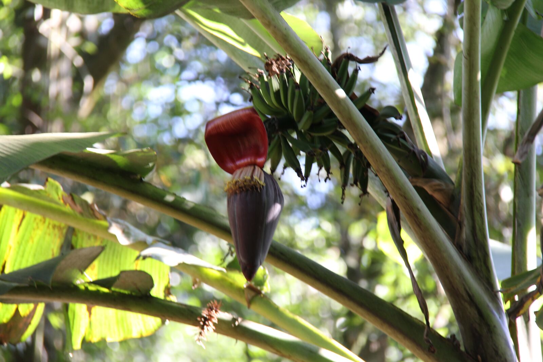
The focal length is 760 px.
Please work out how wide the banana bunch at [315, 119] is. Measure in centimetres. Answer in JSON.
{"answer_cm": 29.9}

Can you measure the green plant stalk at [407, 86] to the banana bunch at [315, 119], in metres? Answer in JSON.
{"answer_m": 0.331}

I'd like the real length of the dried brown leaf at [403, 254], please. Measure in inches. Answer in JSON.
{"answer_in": 12.1}

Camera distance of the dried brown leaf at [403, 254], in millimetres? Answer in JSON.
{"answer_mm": 1394}

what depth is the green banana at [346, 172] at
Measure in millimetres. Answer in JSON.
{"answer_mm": 1564}

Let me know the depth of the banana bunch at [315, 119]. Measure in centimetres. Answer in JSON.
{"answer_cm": 151.5}

